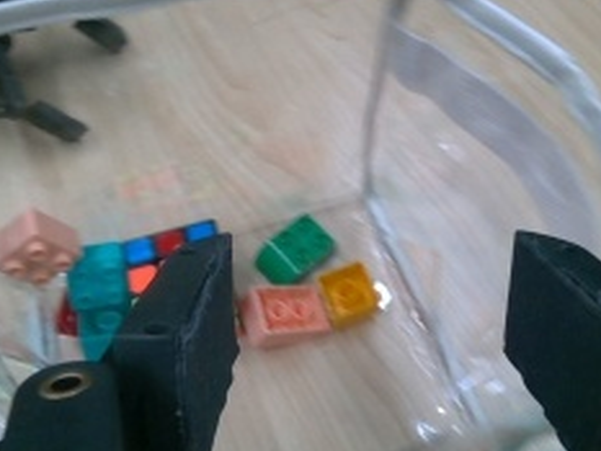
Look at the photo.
> How far off is the pink brick at (285, 315) from whoever took this picture (inches)? A rough figure will do.
About 13 in
> Compare the depth of the orange brick at (352, 295) and the point at (522, 9). Which is farther?
The point at (522, 9)
> If I'm looking through this camera, how far away is the point at (452, 112) (inches)? A rough figure will do.
About 10 in
> Estimate, in the real 3D scene, the distance from the green brick at (295, 246) to the orange brick at (352, 295). Give it in inches. A rough figure will do.
About 2 in
> Measure the point at (383, 266) to the pink brick at (285, 315), straight line. Give it in inches. A rough figure will do.
About 3 in
